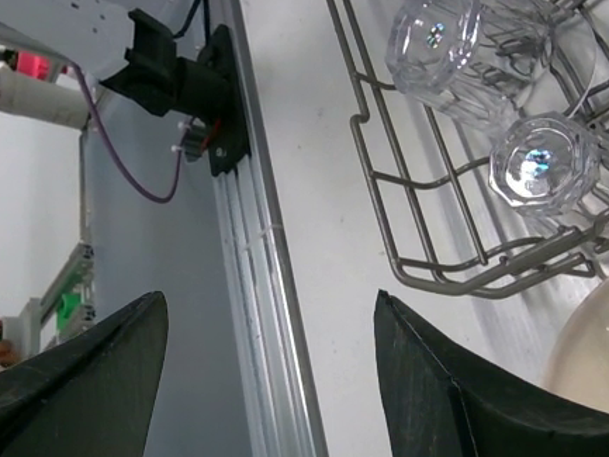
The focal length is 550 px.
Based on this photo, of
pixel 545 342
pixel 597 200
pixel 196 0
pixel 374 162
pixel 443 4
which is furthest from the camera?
pixel 196 0

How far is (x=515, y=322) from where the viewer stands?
0.34 m

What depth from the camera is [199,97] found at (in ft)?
2.07

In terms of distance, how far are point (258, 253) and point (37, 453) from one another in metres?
0.50

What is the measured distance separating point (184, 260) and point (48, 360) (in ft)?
2.02

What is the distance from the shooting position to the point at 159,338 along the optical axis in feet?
0.46

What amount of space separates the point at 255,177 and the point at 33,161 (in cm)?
242.3

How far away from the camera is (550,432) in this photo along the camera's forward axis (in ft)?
0.19

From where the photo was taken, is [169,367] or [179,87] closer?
[179,87]

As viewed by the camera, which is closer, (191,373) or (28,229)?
(191,373)

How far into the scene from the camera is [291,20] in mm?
594

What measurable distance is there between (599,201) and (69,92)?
3.711 feet

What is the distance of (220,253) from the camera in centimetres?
63.3

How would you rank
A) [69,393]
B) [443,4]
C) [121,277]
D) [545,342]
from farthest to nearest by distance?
[121,277]
[545,342]
[443,4]
[69,393]

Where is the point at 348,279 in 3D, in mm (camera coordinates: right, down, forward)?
(36, 42, 463)

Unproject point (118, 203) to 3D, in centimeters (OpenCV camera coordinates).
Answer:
(-31.5, -4.3, 93.2)

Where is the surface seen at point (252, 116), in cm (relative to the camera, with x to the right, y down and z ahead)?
(-5.8, -12.5, 61.8)

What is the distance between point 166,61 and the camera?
23.01 inches

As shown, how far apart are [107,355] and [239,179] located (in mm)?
527

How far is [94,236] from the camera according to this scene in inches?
39.51

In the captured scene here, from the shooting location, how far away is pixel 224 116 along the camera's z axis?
656 mm

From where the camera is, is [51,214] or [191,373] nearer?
[191,373]
